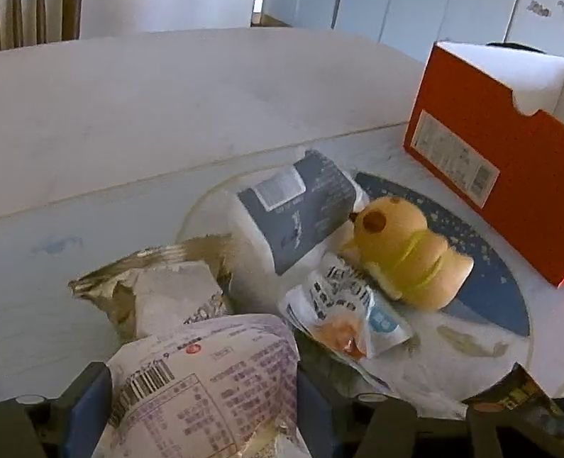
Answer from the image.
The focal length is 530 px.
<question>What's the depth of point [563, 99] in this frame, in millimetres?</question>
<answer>605</answer>
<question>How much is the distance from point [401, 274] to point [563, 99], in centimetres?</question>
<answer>45.6</answer>
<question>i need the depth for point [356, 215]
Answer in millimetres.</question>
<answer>328</answer>
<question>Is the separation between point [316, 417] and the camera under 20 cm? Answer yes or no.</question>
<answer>Yes.</answer>
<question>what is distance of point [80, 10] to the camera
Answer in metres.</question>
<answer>1.066</answer>
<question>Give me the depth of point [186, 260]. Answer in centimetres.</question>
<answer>25.4</answer>
